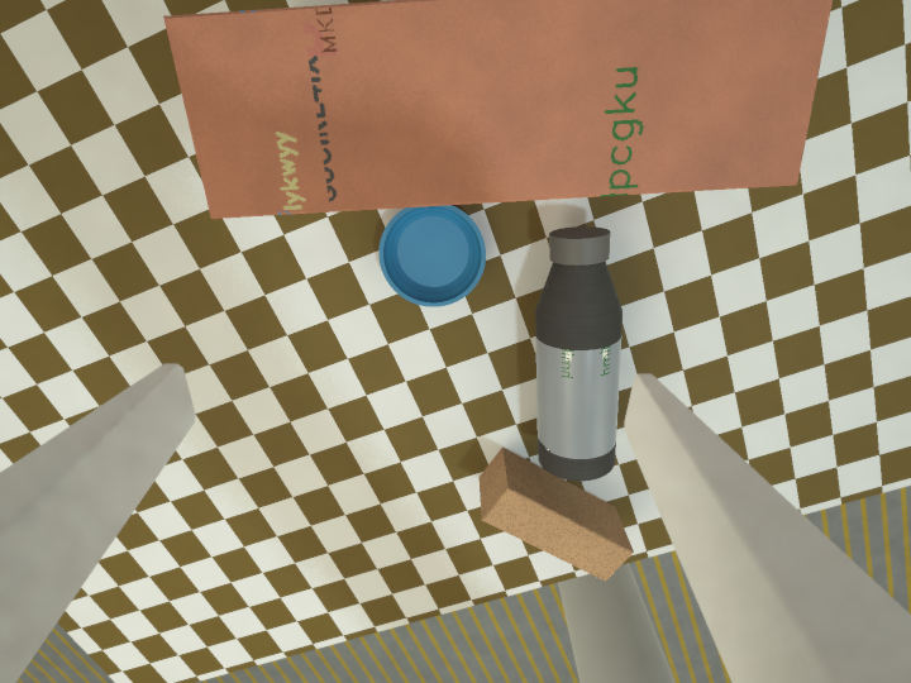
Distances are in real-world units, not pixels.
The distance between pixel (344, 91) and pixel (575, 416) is 7.7 inches.
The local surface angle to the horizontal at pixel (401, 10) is 0°.
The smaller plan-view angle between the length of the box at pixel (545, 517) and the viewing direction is 59°.
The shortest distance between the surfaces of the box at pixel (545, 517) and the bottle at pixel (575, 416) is 0.6 inches.
